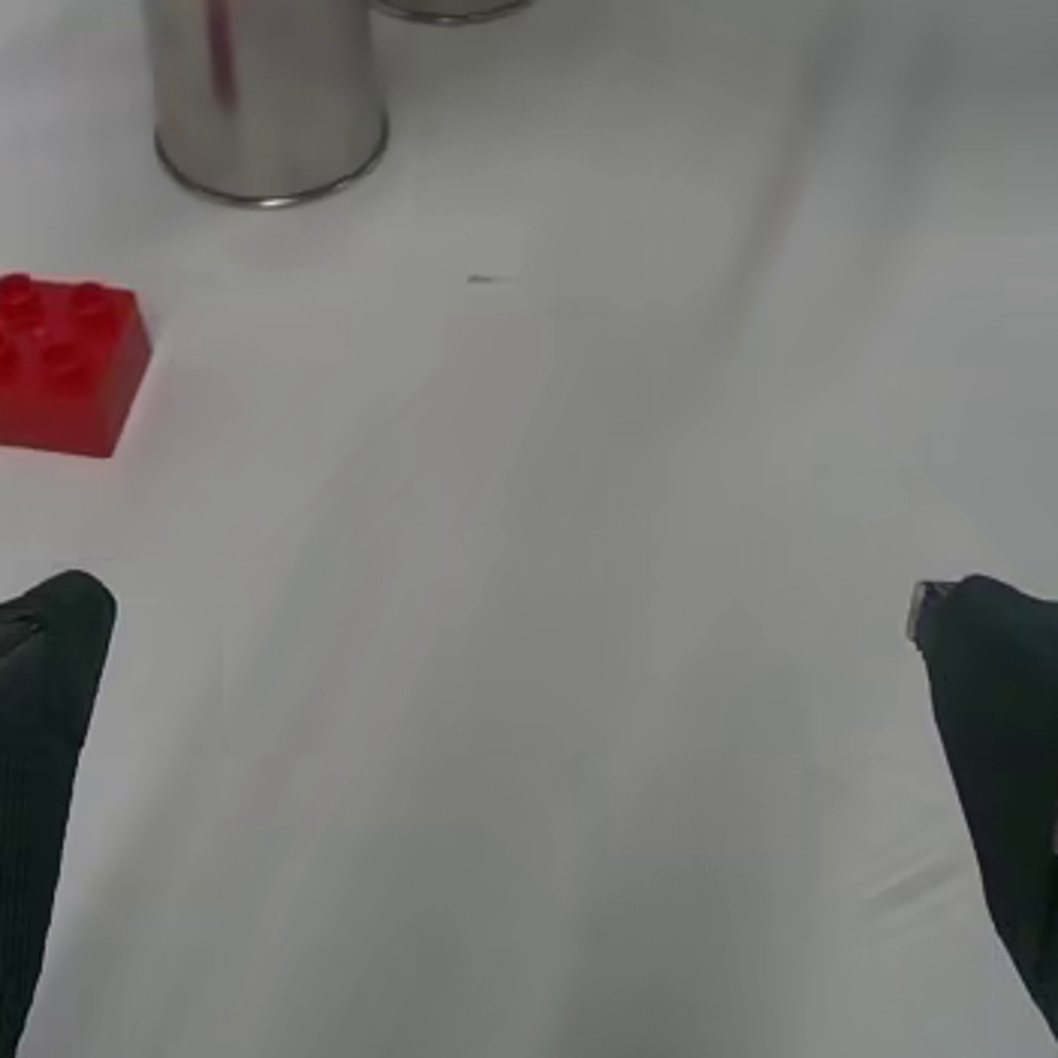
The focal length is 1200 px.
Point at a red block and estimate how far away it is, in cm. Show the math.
Location: (46, 360)
Edge pixels: (38, 451), (60, 280)
Size in the image = sqrt((60 - 38)**2 + (451 - 280)**2) = 172 px
Actual size ~ 3.7 cm
Depth = focal length * actual size / size in the image = 1200 * 3.7 / 172 = 25.8 cm
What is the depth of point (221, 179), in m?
0.293
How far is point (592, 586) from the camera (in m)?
0.229
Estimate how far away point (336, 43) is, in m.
0.274
